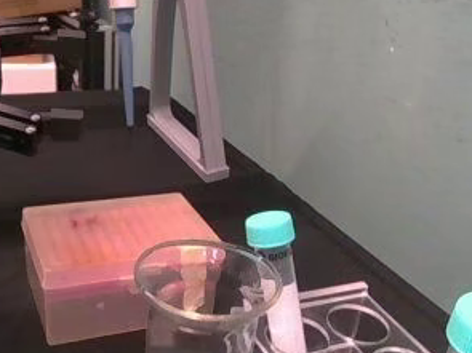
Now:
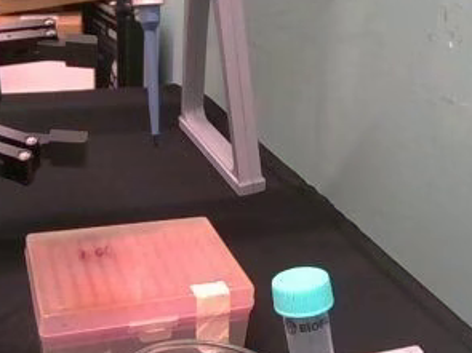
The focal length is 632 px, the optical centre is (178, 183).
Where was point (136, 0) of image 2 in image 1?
[112, 5]
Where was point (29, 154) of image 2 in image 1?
[34, 128]
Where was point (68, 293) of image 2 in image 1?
[65, 253]
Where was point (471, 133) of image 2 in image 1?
[411, 128]
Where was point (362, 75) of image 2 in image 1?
[313, 79]
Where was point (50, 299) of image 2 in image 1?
[50, 258]
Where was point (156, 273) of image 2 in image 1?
[140, 238]
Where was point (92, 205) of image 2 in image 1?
[72, 191]
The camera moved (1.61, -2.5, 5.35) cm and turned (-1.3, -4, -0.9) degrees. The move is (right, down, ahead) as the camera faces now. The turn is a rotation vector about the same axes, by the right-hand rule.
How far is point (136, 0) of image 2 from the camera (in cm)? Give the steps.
Match in image 1: (112, 5)
Lens distortion: small
Without the rotation = (112, 5) rotated by (1.3, 4, 0.9) degrees = (159, -10)
Parallax in x = 159 - 136 = 23 px
Pixels from centre = 159 - 178 = -19 px
Depth = (focal length * move right - pixels from centre * move ahead) / parallax = (632 * 1.61 - (-19) * 5.35) / 23 = (1017.52 - (-101.65)) / 23 = 1119.17 / 23 = 48.7 cm
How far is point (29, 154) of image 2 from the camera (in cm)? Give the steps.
Match in image 1: (34, 128)
Lens distortion: small
Without the rotation = (34, 128) rotated by (1.3, 4, 0.9) degrees = (80, 112)
Parallax in x = 80 - 29 = 51 px
Pixels from centre = 80 - 178 = -98 px
Depth = (focal length * move right - pixels from centre * move ahead) / parallax = (632 * 1.61 - (-98) * 5.35) / 51 = (1017.52 - (-524.3)) / 51 = 1541.82 / 51 = 30.2 cm
